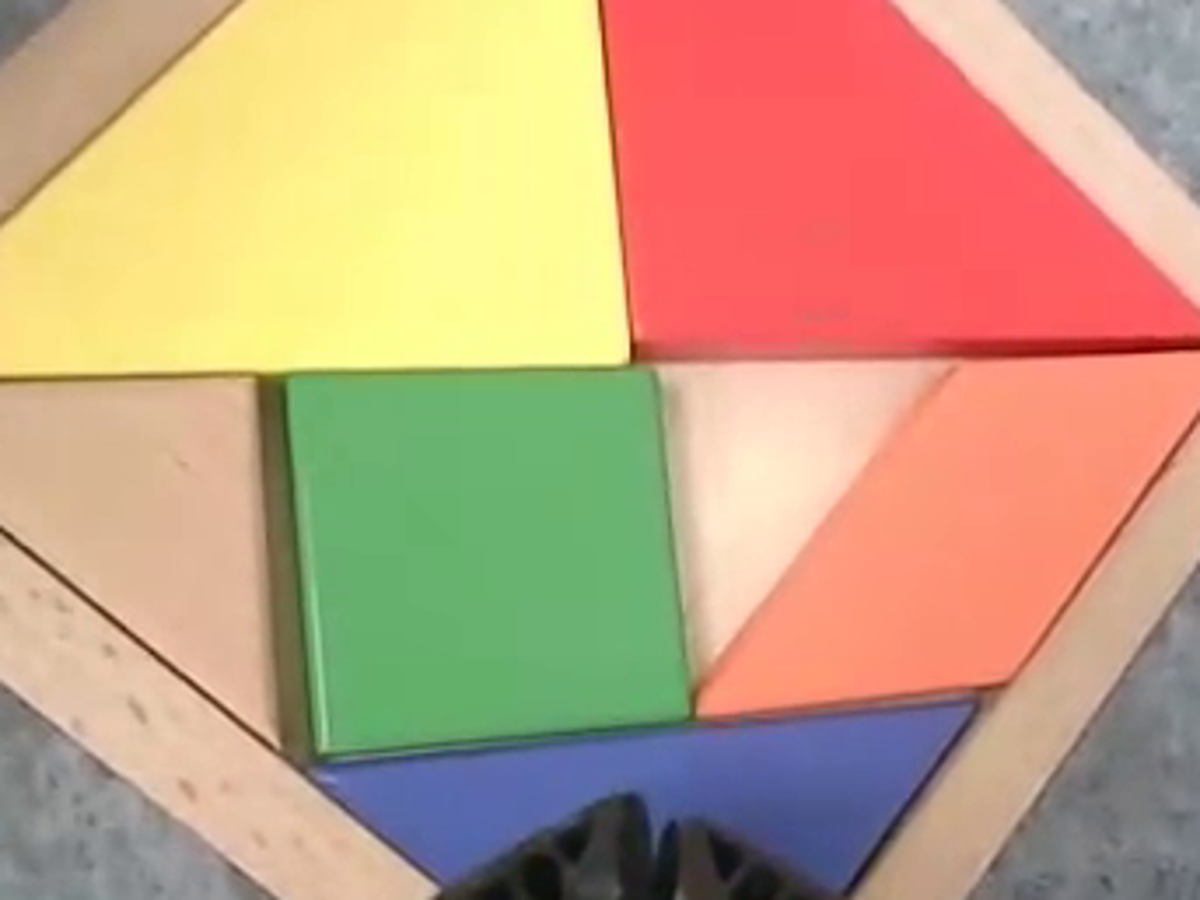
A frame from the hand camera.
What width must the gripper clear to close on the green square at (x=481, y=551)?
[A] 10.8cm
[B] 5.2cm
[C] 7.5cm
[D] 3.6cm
D
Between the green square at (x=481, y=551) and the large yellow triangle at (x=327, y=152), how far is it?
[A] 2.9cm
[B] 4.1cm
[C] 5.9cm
B
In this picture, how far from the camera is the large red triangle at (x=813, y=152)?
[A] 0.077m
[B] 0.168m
B
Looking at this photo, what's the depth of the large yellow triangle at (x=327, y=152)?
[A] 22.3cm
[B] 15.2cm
B
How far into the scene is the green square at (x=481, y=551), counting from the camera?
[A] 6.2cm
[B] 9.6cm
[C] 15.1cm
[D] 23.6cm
C
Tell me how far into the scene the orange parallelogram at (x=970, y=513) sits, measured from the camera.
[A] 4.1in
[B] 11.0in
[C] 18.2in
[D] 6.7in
D
